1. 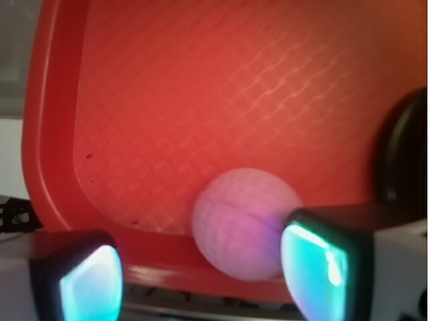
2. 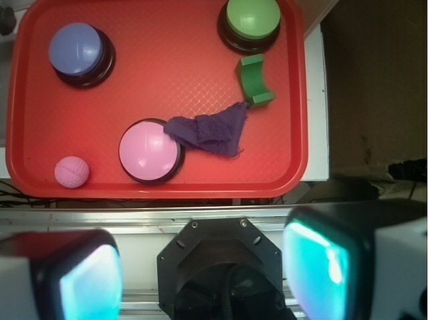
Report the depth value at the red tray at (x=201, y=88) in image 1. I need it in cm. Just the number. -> 10
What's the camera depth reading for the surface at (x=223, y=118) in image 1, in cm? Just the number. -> 10
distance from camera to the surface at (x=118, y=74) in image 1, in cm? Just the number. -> 10
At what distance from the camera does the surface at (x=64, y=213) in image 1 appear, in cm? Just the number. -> 9
